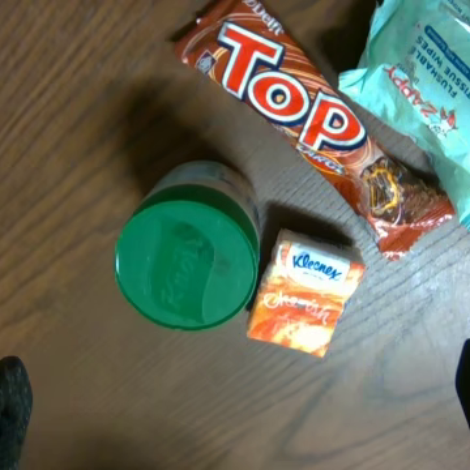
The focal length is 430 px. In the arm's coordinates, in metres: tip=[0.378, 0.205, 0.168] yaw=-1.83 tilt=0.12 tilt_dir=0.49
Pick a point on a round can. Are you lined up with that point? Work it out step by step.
Round can: at (187, 246)
Going straight down, the gripper lands at: (253, 240)
Offset right in the picture ≈ -0.028 m
Offset up in the picture ≈ -0.002 m
Picture right, in the arm's axes = (cos(yaw), sin(yaw)) = (cos(-1.83), sin(-1.83)) = (-0.256, -0.967)
Picture up, in the arm's axes = (-sin(yaw), cos(yaw)) = (0.967, -0.256)
Move = offset right · picture right + offset up · picture up = -0.028 · (-0.256, -0.967) + (-0.002) · (0.967, -0.256) = (0.005, 0.028) m
Target = tip + move = (0.378, 0.205) + (0.005, 0.028) = (0.383, 0.233) m
Distance to move = √(0.005² + 0.028²) = 0.028 m
Lined up (within 0.02 m)? 0.028 ≥ 0.02, so no
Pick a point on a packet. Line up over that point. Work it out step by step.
Packet: at (441, 80)
Going straight down, the gripper lands at: (253, 240)
Offset right in the picture ≈ 0.085 m
Offset up in the picture ≈ 0.068 m
Picture right, in the arm's axes = (cos(yaw), sin(yaw)) = (cos(-1.83), sin(-1.83)) = (-0.256, -0.967)
Picture up, in the arm's axes = (-sin(yaw), cos(yaw)) = (0.967, -0.256)
Move = offset right · picture right + offset up · picture up = 0.085 · (-0.256, -0.967) + 0.068 · (0.967, -0.256) = (0.044, -0.100) m
Target = tip + move = (0.378, 0.205) + (0.044, -0.100) = (0.422, 0.105) m
Distance to move = √(0.044² + (-0.100)²) = 0.109 m
Lined up before the move (within 0.02 m)? 0.109 ≥ 0.02, so no
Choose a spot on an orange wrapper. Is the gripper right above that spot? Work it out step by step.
Orange wrapper: at (313, 273)
Going straight down, the gripper lands at: (253, 240)
Offset right in the picture ≈ 0.034 m
Offset up in the picture ≈ -0.037 m
Picture right, in the arm's axes = (cos(yaw), sin(yaw)) = (cos(-1.83), sin(-1.83)) = (-0.256, -0.967)
Picture up, in the arm's axes = (-sin(yaw), cos(yaw)) = (0.967, -0.256)
Move = offset right · picture right + offset up · picture up = 0.034 · (-0.256, -0.967) + (-0.037) · (0.967, -0.256) = (-0.044, -0.023) m
Target = tip + move = (0.378, 0.205) + (-0.044, -0.023) = (0.334, 0.182) m
Distance to move = √((-0.044)² + (-0.023)²) = 0.050 m
Lined up (within 0.02 m)? 0.050 ≥ 0.02, so no
